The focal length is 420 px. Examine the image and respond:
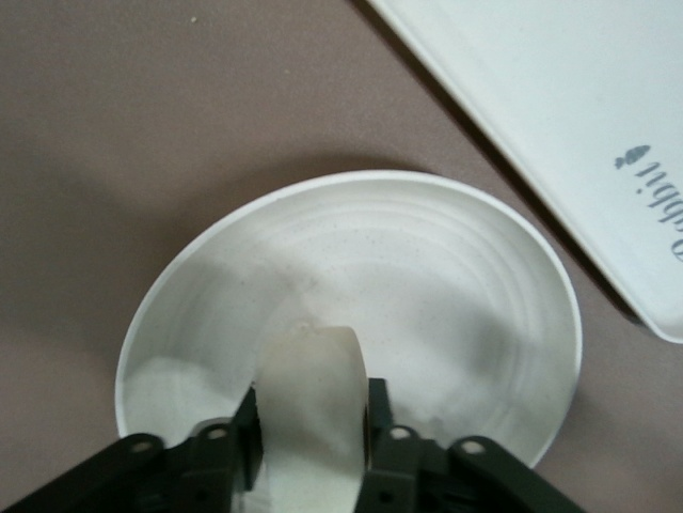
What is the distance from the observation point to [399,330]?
0.623 feet

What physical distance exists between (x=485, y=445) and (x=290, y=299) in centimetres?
9.6

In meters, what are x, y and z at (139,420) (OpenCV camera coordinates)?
(-0.082, 0.063, 0.163)

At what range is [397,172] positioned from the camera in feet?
0.504

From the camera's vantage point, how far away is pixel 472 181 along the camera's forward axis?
173mm

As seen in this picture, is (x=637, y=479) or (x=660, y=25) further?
(x=637, y=479)

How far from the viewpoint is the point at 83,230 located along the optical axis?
15.6 cm

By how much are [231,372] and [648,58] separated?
0.712 feet

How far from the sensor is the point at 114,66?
139 mm

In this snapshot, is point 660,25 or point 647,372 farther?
point 647,372

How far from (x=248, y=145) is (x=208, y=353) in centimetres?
8.8

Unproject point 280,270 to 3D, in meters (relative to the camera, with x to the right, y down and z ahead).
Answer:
(-0.027, 0.004, 0.170)

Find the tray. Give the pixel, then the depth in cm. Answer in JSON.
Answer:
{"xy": [567, 108], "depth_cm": 16.7}

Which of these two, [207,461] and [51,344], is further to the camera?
[51,344]

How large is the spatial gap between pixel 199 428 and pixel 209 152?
0.315 feet

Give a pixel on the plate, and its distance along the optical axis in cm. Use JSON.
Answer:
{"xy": [428, 279], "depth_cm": 18.3}

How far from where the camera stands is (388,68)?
15.4 centimetres

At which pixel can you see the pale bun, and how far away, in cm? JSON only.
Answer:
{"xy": [316, 412], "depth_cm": 13.0}

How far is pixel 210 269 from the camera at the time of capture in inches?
6.37

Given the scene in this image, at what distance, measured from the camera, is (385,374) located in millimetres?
197
